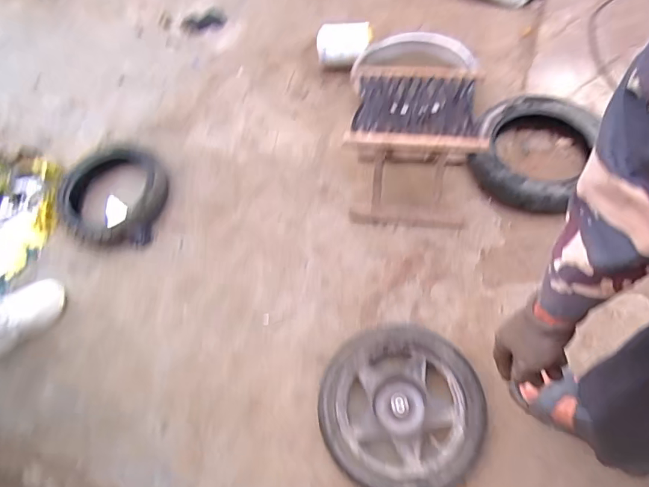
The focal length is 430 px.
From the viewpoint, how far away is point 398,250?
3.711 feet

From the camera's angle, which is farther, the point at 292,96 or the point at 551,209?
the point at 292,96

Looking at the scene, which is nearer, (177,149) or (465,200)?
(465,200)

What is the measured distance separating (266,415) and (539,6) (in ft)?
5.598

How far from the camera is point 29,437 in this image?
1.039 m

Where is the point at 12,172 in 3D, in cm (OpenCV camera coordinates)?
(-109.5, -25.1, 151.9)

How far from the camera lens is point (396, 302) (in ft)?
3.498

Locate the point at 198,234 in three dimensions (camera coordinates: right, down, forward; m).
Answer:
(-0.355, -0.026, 1.216)

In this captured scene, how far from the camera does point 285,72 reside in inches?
63.64

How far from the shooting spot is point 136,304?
114.7 centimetres

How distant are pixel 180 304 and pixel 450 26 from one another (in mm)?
1392

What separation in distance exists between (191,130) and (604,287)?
129.1 centimetres

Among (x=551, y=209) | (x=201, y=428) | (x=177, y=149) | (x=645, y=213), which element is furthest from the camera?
(x=177, y=149)

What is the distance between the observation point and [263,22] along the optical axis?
1.649 m

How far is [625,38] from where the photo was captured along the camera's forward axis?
4.426 feet

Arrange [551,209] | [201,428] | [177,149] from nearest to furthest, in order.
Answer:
[201,428] → [551,209] → [177,149]

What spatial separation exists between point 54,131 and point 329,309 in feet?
3.977

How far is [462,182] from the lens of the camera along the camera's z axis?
3.949 feet

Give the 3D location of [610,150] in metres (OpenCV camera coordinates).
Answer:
(0.240, -0.078, 0.363)

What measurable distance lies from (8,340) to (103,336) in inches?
9.34

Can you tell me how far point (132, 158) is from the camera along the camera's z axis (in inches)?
54.01

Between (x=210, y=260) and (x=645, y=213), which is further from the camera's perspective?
(x=210, y=260)

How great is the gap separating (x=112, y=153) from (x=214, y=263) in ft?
1.710
